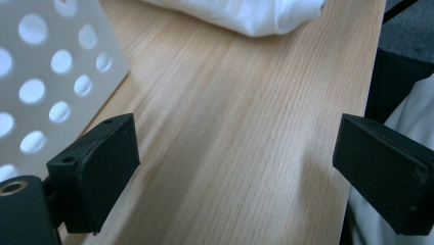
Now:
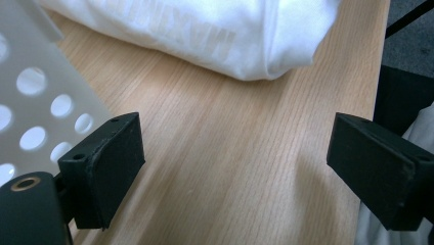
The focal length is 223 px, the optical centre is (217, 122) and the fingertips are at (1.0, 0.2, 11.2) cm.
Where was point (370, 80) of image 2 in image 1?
[370, 43]
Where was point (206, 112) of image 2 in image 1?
[216, 65]
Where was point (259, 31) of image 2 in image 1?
out of view
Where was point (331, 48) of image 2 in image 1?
[334, 15]
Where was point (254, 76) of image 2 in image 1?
[264, 30]
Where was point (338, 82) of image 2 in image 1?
[340, 44]
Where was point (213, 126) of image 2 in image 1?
[223, 76]
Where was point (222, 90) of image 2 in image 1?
[232, 47]
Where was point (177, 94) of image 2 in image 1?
[189, 49]
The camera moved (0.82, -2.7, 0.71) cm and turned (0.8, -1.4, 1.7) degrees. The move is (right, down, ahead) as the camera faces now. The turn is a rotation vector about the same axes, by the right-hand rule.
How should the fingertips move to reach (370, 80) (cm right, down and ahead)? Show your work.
Match in image 1: (370, 43)
Lens distortion: small
Corrected for the turn = (370, 43) rotated by (-0.8, 1.4, -1.7) degrees = (375, 41)
Shift in y = 41 - 80 = -39 px
Pixels from centre = 41 - 122 = -81 px
Depth = (focal length × move down - pixels from centre × move ahead) / shift = (223 × (-2.7) - (-81) × 0.71) / (-39) = (-602.1 - (-57.51)) / (-39) = -544.59 / (-39) = 14.0 cm
Right of the camera = (x - centre x) × depth / focal length = (370 - 217) × 14.0 / 223 = 9.6 cm
Down from the camera = (y - centre y) × depth / focal length = (80 - 122) × 14.0 / 223 = -2.6 cm
Offset = (right, down, depth) - fingertips = (9.6, -2.6, 14.0) - (1.0, 0.2, 11.2) = (8.6, -2.8, 2.8) cm
If I closed now, would that point be between the fingertips? no
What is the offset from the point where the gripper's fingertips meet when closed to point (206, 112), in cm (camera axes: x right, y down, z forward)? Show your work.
Match in image 1: (216, 65)
Lens distortion: small
Corrected for the turn = (216, 65) rotated by (-0.8, 1.4, -1.7) degrees = (220, 68)
Shift in y = 68 - 112 = -44 px
Pixels from centre = 68 - 122 = -54 px
Depth = (focal length × move down - pixels from centre × move ahead) / shift = (223 × (-2.7) - (-54) × 0.71) / (-44) = (-602.1 - (-38.34)) / (-44) = -563.76 / (-44) = 12.8 cm
Right of the camera = (x - centre x) × depth / focal length = (206 - 217) × 12.8 / 223 = -0.6 cm
Down from the camera = (y - centre y) × depth / focal length = (112 - 122) × 12.8 / 223 = -0.6 cm
Offset = (right, down, depth) - fingertips = (-0.6, -0.6, 12.8) - (1.0, 0.2, 11.2) = (-1.6, -0.8, 1.6) cm
If I closed now, would that point be between the fingertips? no
